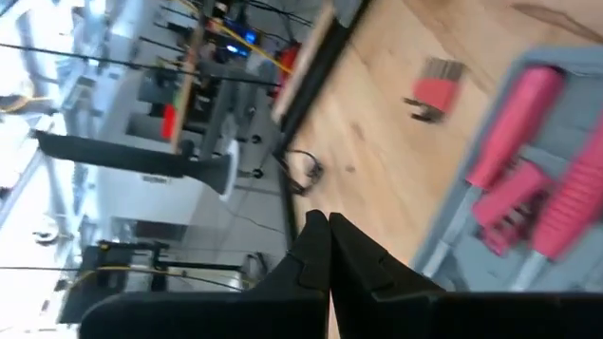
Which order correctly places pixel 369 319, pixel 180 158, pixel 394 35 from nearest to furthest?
pixel 369 319
pixel 394 35
pixel 180 158

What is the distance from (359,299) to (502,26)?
0.281 m

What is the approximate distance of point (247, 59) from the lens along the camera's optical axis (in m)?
3.038

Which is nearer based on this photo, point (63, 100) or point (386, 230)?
point (386, 230)

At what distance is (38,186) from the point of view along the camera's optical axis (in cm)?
374.4

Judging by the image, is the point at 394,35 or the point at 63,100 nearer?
the point at 394,35

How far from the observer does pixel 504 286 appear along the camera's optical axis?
19.8 cm

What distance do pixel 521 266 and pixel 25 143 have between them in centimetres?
473.3

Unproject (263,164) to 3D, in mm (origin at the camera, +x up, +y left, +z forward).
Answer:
(52, 419, 3411)

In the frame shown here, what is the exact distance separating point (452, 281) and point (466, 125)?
13.2 centimetres

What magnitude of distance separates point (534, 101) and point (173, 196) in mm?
5096

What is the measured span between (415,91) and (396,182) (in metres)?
0.099

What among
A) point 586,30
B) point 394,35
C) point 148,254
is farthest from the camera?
point 148,254

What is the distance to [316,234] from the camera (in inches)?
3.29

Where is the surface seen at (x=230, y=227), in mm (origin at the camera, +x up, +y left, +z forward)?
(-806, 989, 4272)

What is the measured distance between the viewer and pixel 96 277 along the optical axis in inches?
93.19

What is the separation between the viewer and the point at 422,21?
1.132ft

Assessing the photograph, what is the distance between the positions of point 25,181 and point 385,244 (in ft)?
15.349

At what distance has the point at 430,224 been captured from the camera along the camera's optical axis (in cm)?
28.4

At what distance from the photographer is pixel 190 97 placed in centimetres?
265.9

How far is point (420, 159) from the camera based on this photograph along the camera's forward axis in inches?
12.22

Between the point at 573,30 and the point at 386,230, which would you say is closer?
the point at 573,30

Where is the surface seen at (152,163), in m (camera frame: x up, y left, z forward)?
(0.034, 0.911, 1.880)
